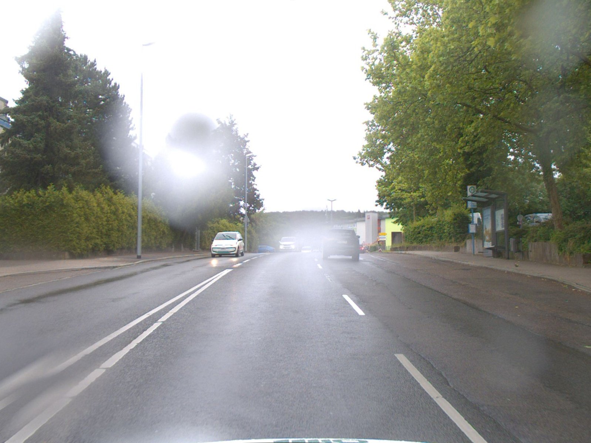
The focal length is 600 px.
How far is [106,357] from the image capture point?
21.5 feet

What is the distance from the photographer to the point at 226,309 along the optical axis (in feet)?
34.0

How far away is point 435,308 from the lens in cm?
1108

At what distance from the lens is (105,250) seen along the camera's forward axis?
30.3 meters

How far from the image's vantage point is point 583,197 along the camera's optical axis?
54884 millimetres

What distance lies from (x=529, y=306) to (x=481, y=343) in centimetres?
410

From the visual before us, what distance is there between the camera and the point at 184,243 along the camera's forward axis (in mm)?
48180

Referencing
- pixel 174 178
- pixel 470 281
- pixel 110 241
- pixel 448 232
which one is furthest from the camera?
pixel 174 178

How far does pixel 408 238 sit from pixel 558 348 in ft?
148

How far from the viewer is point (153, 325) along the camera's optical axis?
28.3ft

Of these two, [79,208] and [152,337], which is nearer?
[152,337]

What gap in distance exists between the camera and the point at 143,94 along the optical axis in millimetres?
28988

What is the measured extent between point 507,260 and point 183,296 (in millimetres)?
16477

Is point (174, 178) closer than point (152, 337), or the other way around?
point (152, 337)

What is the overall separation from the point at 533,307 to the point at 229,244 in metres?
25.5

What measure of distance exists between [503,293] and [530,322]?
3909 mm

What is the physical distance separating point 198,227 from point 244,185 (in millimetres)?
19918

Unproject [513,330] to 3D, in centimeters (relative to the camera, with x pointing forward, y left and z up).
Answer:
(891, -325, -154)

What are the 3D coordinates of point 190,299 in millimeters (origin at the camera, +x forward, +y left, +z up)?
(11499, 2028, -1429)

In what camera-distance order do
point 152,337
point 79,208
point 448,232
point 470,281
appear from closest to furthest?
point 152,337
point 470,281
point 79,208
point 448,232

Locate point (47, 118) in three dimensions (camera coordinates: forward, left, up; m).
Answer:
(28.28, 11.81, 4.68)

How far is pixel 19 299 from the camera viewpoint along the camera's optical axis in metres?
11.6

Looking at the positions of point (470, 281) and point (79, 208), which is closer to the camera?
point (470, 281)
